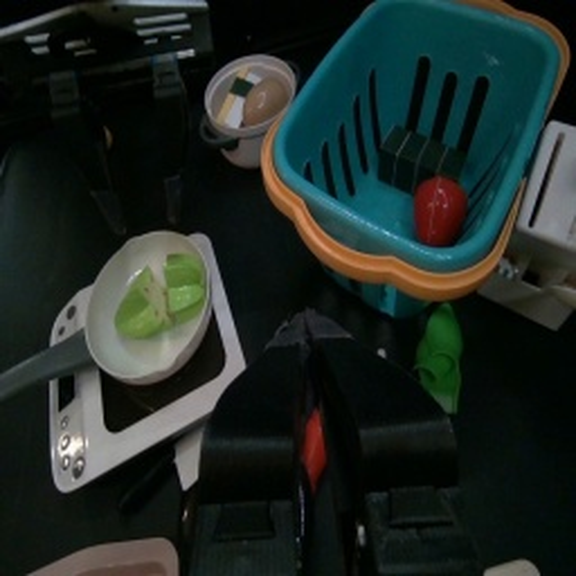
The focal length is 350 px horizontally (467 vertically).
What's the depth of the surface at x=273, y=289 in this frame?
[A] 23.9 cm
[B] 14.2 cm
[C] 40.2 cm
C

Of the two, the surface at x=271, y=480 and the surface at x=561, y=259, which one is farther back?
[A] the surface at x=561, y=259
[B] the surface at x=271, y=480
A

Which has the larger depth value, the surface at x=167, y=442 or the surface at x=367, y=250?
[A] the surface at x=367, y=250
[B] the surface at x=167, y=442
B

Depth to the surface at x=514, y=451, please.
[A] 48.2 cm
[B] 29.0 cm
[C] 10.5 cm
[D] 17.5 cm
B

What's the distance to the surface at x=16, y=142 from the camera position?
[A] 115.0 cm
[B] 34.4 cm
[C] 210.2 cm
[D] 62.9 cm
D

